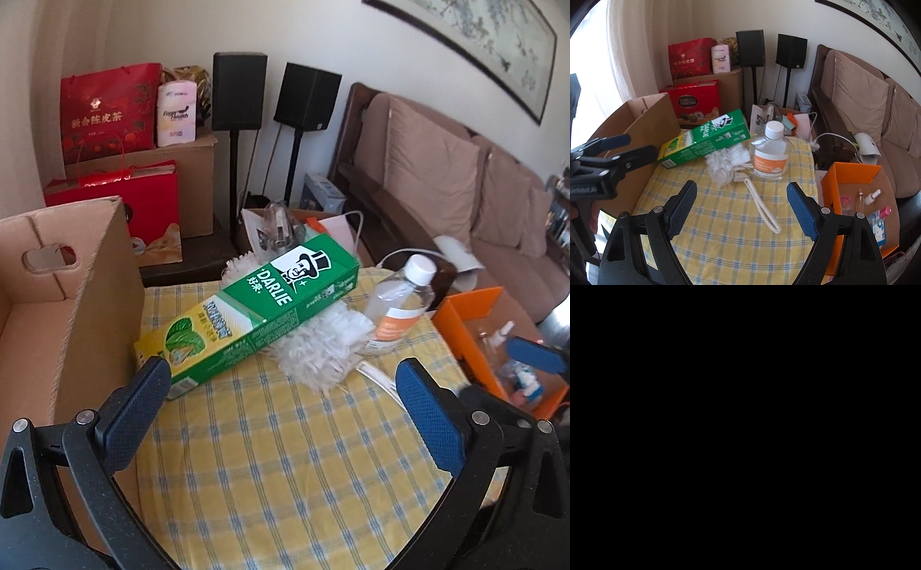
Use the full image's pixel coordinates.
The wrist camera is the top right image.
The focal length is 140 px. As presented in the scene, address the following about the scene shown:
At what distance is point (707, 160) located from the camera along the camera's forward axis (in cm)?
28.3

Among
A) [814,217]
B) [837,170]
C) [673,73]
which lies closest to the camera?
[814,217]

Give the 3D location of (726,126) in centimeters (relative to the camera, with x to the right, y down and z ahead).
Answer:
(-3.1, -3.8, 26.3)

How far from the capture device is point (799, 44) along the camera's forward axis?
58.2 centimetres

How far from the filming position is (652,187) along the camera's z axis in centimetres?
27.1

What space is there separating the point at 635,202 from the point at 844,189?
60.0cm

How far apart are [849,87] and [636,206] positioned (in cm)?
108.8

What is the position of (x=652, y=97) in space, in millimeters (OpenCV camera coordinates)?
(-280, -151, 337)

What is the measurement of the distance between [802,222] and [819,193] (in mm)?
335

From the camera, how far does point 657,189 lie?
0.270 meters

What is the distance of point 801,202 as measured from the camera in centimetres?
8.3

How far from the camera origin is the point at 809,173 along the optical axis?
0.965 ft

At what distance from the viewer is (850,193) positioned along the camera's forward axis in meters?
0.310

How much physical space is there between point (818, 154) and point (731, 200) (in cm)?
47.1

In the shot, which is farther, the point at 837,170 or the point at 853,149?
the point at 853,149

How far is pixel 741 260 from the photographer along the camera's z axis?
0.169 meters

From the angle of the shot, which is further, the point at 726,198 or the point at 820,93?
the point at 820,93
